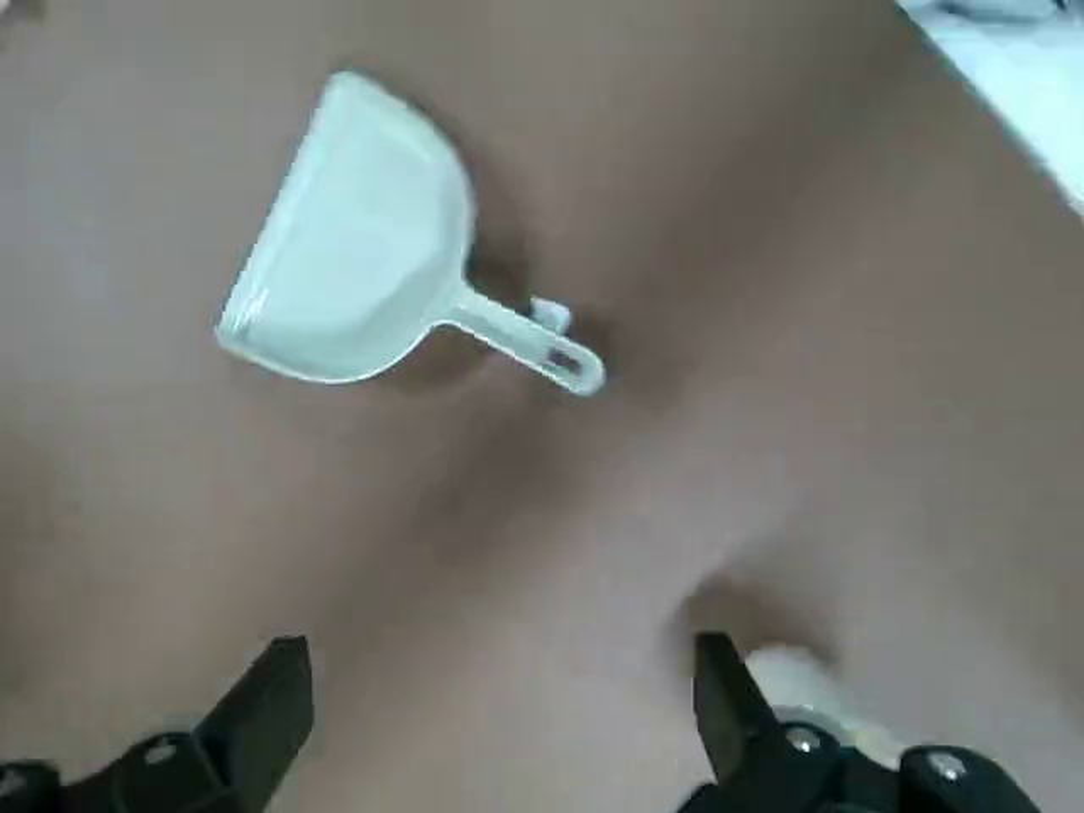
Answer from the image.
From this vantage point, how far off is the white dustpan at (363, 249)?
53.2 centimeters.
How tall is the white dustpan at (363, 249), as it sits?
7.6 centimeters.
